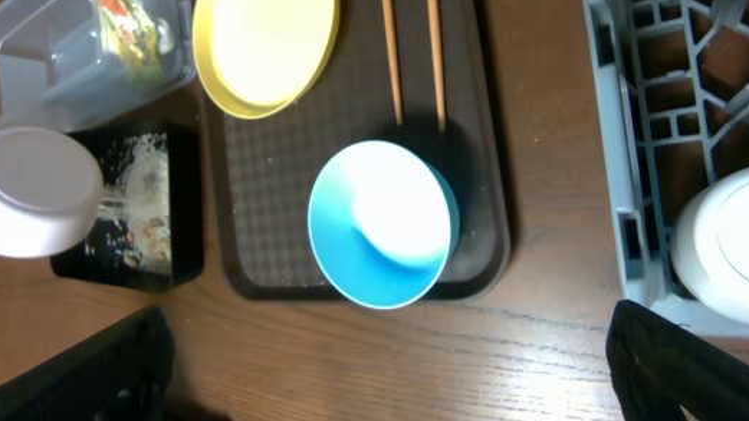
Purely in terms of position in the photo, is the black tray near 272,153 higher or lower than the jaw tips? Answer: Higher.
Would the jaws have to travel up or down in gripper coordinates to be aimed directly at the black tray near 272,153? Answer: Down.
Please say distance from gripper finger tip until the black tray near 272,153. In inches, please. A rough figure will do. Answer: 15 inches.
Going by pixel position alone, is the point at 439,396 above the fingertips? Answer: No.
